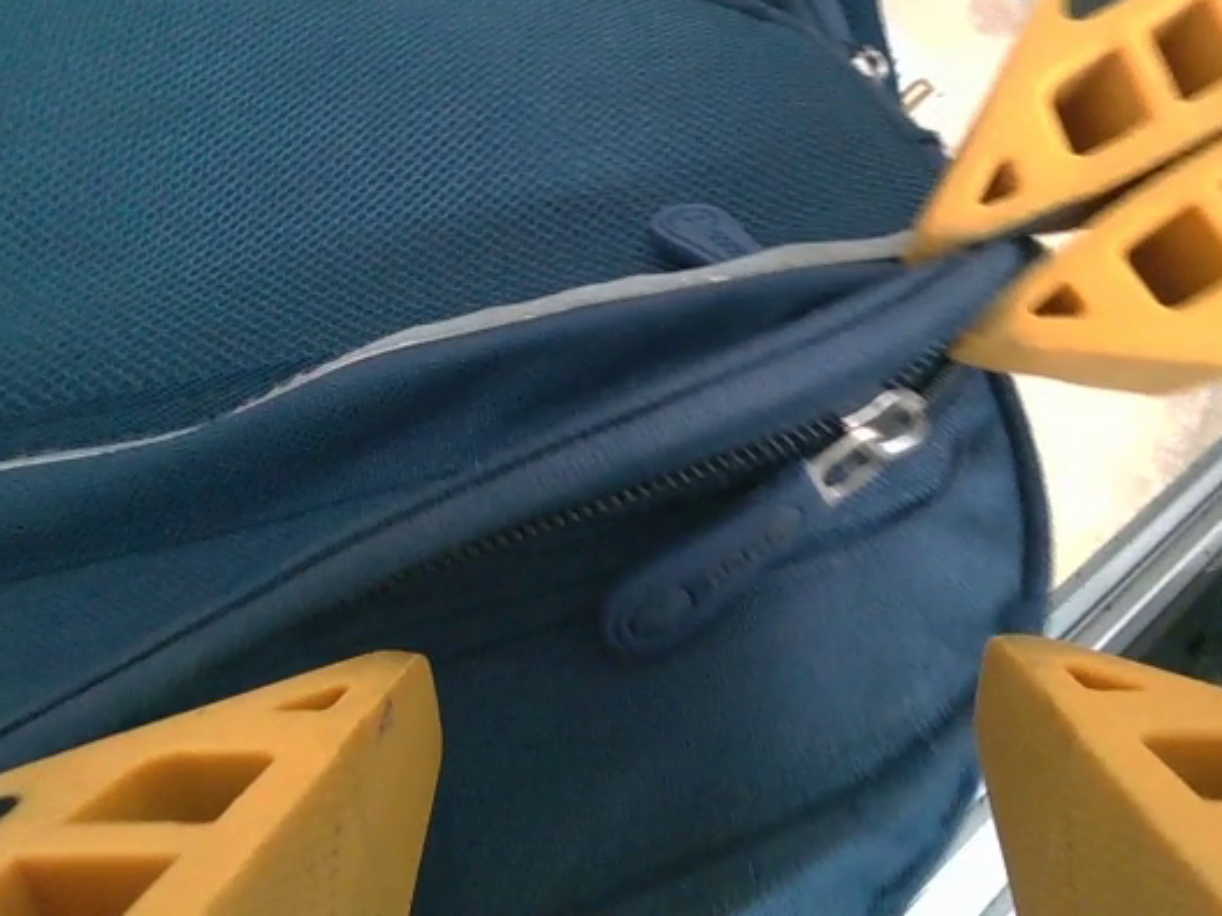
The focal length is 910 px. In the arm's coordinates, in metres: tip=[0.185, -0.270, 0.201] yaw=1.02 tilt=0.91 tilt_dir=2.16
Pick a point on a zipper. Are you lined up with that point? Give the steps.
Zipper: pixel (875, 441)
Spot straight below the gripper: (603, 693)
Offset right in the picture ~ 0.027 m
Offset up in the picture ~ 0.031 m
Picture right, in the arm's axes = (cos(yaw), sin(yaw)) = (cos(1.02), sin(1.02)) = (0.523, 0.852)
Picture up, in the arm's axes = (-sin(yaw), cos(yaw)) = (-0.852, 0.523)
Move = offset right * picture right + offset up * picture up = 0.027 * (0.523, 0.852) + 0.031 * (-0.852, 0.523) = (-0.012, 0.039) m
New position = tip + move = (0.185, -0.270) + (-0.012, 0.039) = (0.173, -0.231) m
Distance to move = sqrt((-0.012)**2 + 0.039**2) = 0.041 m
Lined up (within 0.02 m)? 0.041 >= 0.02, so no
